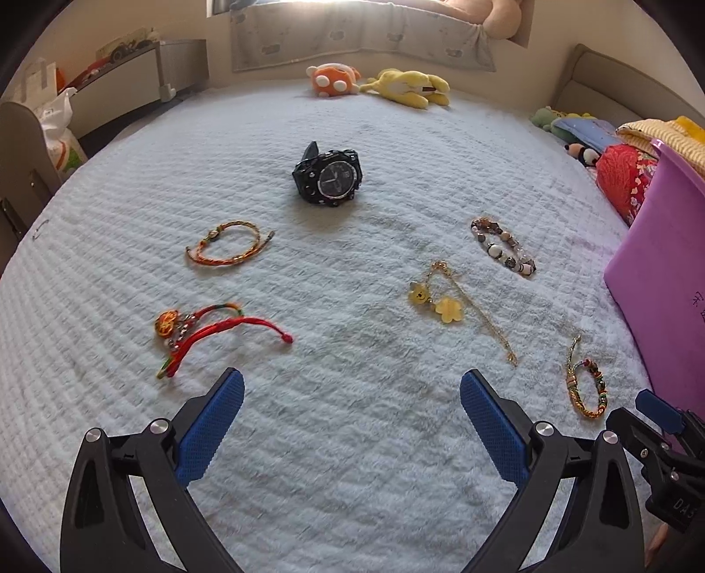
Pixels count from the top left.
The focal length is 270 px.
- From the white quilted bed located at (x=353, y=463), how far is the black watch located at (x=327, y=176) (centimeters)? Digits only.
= 22.5
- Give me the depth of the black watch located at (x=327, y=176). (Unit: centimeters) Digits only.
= 23.1
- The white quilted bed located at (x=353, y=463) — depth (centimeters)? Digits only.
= 11.6
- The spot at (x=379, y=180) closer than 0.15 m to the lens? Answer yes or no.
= no
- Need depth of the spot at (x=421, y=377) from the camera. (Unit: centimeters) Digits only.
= 14.7
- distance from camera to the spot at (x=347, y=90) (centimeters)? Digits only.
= 58.3
